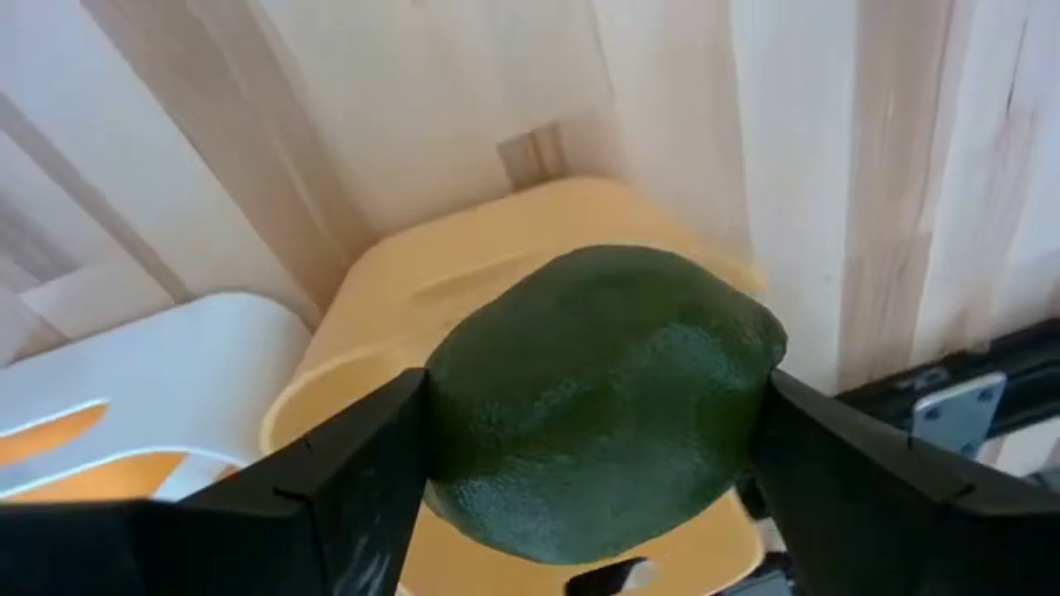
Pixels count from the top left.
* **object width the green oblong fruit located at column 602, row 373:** 6.0 cm.
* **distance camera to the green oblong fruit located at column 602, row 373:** 8.8 cm.
